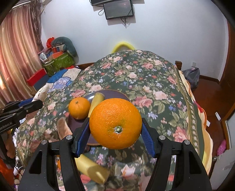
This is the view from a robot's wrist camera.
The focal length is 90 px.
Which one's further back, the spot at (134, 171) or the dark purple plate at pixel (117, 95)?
dark purple plate at pixel (117, 95)
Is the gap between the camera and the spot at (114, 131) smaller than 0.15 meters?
Yes
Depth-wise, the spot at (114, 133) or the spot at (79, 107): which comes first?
spot at (114, 133)
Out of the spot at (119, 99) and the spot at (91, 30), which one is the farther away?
spot at (91, 30)
